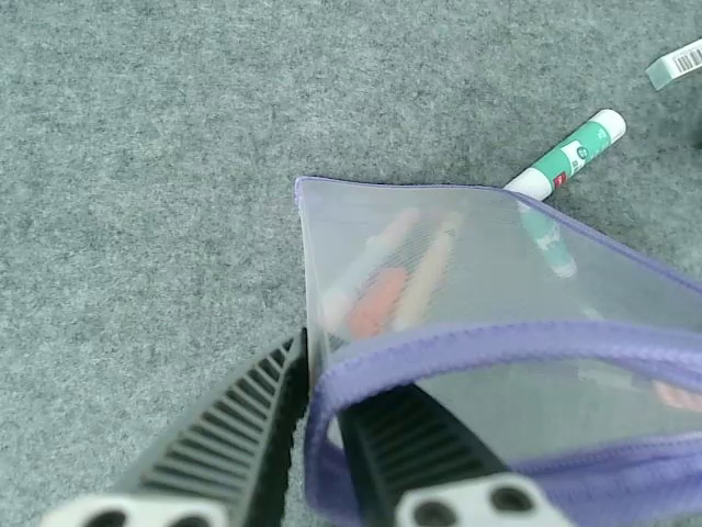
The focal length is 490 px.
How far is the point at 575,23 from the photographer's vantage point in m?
0.314

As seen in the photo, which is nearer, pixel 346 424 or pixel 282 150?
pixel 346 424

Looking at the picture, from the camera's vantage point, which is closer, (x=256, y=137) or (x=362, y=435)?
(x=362, y=435)

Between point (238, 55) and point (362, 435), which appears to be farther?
point (238, 55)

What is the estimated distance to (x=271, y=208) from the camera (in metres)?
0.292

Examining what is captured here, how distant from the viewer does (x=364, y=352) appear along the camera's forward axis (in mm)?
103

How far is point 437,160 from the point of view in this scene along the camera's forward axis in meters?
0.300

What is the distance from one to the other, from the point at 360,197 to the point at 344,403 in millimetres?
160

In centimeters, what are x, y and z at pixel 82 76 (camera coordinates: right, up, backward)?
(-16.0, 11.2, -29.9)

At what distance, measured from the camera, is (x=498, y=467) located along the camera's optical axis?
0.084 m

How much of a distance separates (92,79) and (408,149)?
195 millimetres

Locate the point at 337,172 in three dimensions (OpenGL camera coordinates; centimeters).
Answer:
(-0.7, 5.4, -29.6)

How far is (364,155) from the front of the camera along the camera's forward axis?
0.298 m

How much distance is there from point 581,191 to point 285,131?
182 millimetres

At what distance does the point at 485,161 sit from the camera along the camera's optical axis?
0.300 meters

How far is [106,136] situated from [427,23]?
0.207m

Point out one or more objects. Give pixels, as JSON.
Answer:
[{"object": "mesh pouch", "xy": [461, 276]}]

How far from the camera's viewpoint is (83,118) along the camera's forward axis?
0.295m
